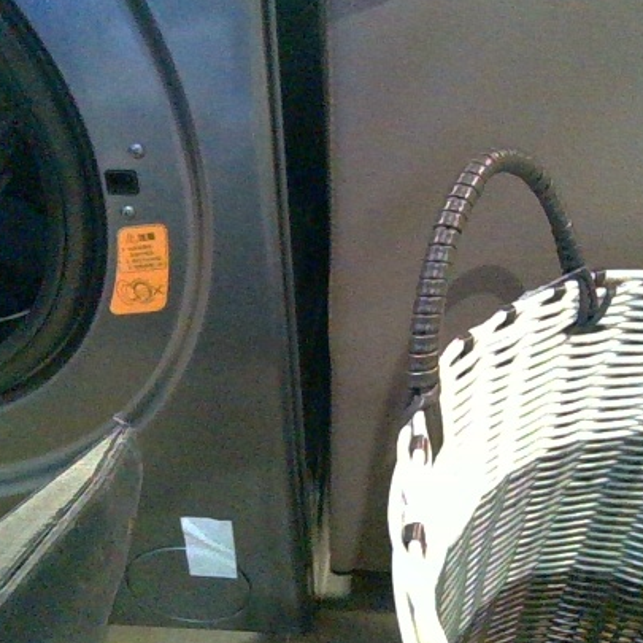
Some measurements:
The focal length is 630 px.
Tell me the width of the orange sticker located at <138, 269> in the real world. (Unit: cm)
approx. 3.3 cm
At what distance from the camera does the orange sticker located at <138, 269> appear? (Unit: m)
approx. 0.380 m
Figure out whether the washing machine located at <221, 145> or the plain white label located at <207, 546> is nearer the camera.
the washing machine
